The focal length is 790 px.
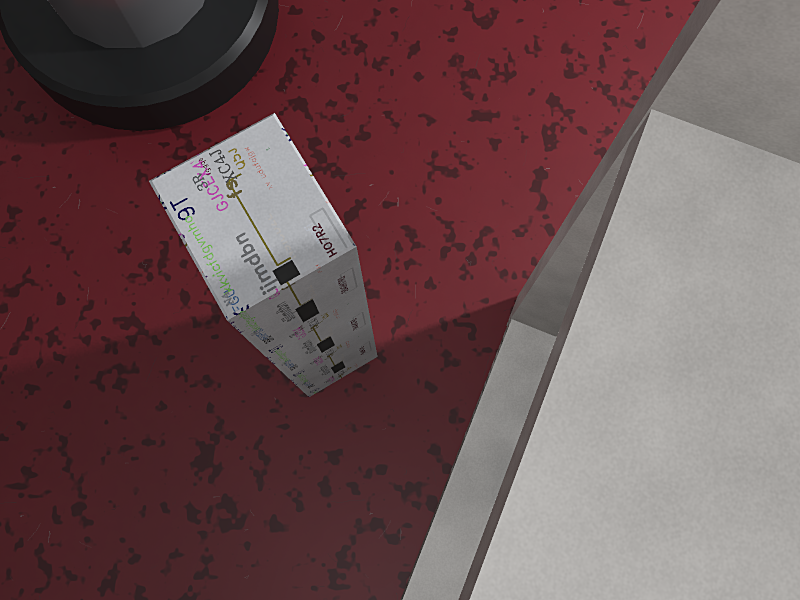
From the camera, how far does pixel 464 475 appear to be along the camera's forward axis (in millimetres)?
368

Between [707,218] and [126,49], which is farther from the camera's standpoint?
[126,49]

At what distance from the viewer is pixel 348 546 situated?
1.236 feet

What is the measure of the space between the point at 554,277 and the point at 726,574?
0.164 metres

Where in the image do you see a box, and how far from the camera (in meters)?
[273, 253], 0.211 meters

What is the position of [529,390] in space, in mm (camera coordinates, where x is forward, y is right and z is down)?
(376, 62, 43)

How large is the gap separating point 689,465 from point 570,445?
0.076 feet

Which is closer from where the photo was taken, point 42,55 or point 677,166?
point 677,166

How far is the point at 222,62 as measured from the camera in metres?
0.398

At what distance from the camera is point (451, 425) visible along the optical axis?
0.390 metres

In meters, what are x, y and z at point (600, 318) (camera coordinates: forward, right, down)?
(0.159, 0.040, 0.004)

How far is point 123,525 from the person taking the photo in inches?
14.92

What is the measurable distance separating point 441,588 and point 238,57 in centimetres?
27.7

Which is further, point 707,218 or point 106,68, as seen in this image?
point 106,68

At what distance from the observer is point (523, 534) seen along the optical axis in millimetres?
149

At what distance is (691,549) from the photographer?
149 millimetres

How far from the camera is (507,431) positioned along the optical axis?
1.221 ft
